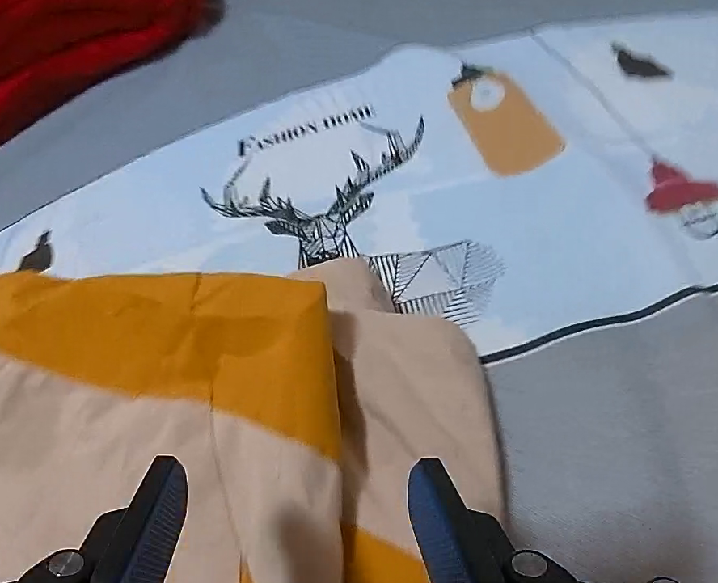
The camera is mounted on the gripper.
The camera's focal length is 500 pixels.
camera-to-point 50,164 distance (millimeters) ... 539
camera-to-point 265,242 distance (millimeters) ... 345
camera-to-point 82,496 distance (millimeters) ... 179
